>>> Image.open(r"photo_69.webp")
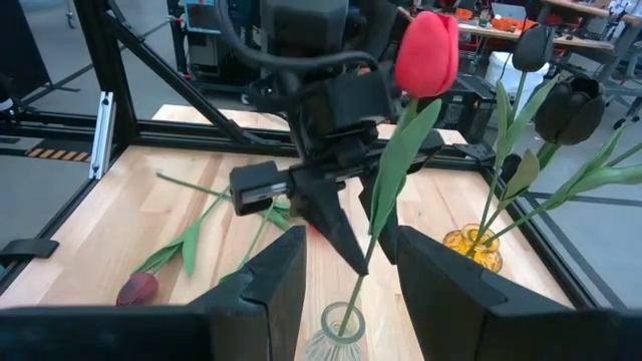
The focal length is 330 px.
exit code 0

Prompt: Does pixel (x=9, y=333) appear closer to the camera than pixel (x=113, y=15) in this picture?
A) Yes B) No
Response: A

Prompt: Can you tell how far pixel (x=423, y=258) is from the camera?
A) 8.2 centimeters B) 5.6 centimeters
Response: A

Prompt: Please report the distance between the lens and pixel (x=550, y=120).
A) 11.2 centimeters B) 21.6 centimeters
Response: B

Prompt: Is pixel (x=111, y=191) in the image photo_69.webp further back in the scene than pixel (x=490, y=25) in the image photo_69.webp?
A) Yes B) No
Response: B

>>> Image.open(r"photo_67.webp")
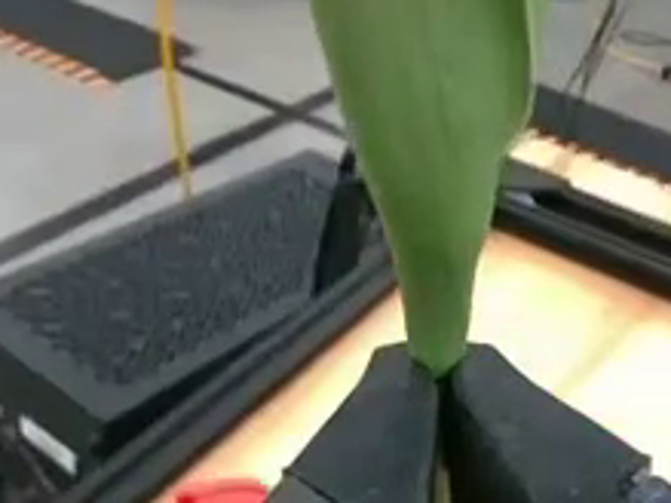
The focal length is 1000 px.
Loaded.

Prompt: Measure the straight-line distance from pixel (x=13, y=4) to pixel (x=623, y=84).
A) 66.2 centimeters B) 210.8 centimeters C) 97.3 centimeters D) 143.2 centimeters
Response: B

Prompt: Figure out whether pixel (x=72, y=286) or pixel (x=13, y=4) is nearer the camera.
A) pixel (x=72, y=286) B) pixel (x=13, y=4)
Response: A

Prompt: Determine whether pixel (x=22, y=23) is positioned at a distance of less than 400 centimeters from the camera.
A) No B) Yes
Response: B

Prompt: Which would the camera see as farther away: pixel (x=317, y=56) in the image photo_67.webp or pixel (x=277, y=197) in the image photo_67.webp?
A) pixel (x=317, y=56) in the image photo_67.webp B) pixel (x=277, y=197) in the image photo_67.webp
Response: A

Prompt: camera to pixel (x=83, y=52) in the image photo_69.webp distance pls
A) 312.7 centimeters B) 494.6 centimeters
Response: A

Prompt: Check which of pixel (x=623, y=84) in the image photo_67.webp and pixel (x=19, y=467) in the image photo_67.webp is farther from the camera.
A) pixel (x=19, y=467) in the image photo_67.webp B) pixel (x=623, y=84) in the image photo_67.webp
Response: B

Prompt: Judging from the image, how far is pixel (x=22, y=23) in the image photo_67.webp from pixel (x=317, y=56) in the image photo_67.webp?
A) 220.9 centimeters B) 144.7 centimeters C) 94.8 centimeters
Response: C

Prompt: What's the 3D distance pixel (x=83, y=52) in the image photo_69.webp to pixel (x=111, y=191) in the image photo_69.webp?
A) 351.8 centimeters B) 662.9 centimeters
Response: A

